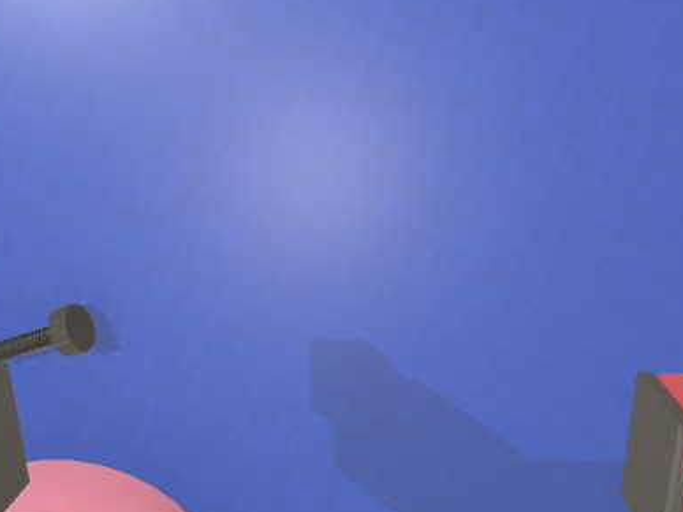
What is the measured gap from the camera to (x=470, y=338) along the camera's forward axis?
18.3 centimetres

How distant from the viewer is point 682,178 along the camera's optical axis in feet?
0.55

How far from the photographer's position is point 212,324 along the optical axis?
0.610 feet

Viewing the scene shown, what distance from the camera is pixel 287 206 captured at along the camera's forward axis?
6.85 inches

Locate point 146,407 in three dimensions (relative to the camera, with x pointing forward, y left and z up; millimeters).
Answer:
(195, 60, -47)

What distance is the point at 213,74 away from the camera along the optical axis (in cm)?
16.5

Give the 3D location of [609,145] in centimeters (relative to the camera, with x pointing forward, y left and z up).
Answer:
(16.4, -7.3, 3.0)

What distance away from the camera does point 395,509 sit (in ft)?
0.66

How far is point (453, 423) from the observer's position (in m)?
0.19

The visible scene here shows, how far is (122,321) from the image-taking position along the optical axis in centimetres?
18.7
